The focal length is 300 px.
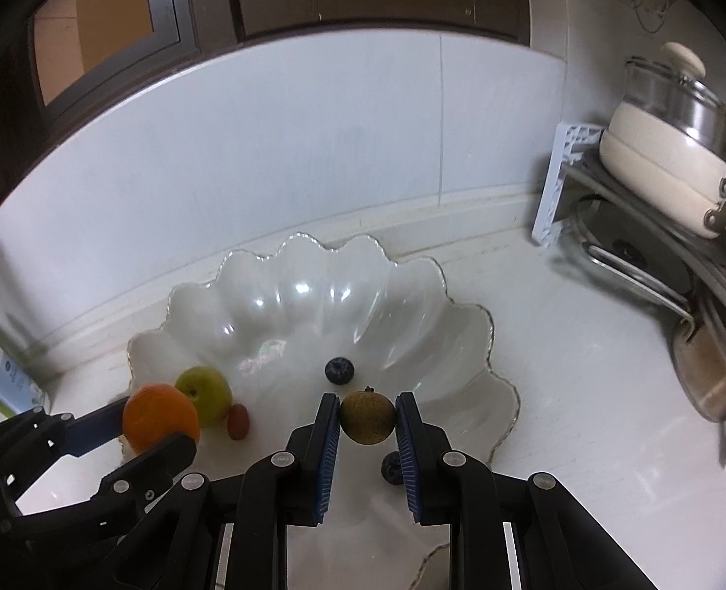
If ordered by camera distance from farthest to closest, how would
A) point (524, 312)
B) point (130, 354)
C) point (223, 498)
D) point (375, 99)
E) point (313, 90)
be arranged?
1. point (524, 312)
2. point (375, 99)
3. point (313, 90)
4. point (130, 354)
5. point (223, 498)

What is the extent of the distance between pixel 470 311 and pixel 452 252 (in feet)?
0.547

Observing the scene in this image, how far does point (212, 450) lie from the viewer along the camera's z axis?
192mm

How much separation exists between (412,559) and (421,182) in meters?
0.336

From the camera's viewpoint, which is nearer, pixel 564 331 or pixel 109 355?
pixel 564 331

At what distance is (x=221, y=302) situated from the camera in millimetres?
255

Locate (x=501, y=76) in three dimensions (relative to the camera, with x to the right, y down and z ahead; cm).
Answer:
(14.3, -23.5, 23.4)

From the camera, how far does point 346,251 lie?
259 mm

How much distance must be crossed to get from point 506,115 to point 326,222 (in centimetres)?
23.7

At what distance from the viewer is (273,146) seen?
235mm

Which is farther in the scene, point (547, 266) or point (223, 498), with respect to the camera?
point (547, 266)

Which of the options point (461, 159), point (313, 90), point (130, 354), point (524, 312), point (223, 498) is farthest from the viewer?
point (461, 159)

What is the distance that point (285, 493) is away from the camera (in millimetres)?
64

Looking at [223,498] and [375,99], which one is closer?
[223,498]

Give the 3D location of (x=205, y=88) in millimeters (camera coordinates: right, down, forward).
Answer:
(-125, -169, 177)

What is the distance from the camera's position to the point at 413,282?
9.16 inches

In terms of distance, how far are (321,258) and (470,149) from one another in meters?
0.203

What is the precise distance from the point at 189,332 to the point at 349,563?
0.226 metres

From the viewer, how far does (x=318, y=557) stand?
0.464 feet

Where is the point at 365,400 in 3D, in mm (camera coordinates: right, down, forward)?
(1, 40, 110)

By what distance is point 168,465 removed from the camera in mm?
94

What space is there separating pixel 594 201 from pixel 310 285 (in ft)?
1.341

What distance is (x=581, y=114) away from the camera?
27.8 centimetres
